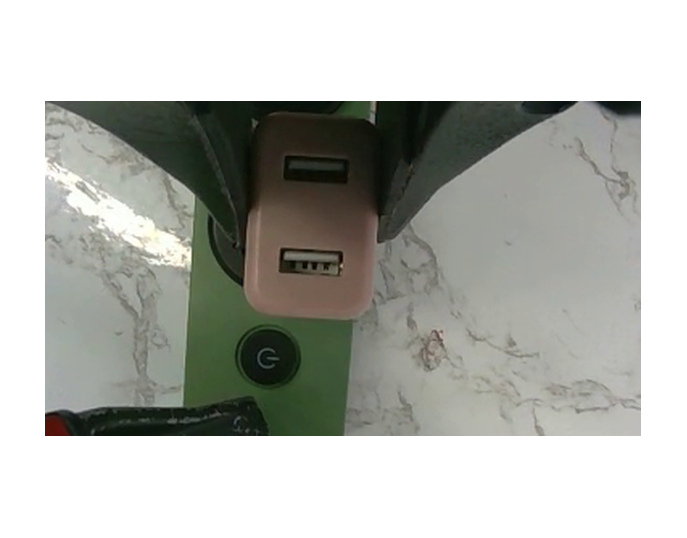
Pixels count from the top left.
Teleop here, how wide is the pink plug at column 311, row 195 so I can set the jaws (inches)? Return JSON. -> {"result_in": 1.0}
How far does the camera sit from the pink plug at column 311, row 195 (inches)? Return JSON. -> {"result_in": 4.9}
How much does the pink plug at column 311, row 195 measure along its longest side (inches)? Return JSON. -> {"result_in": 1.6}
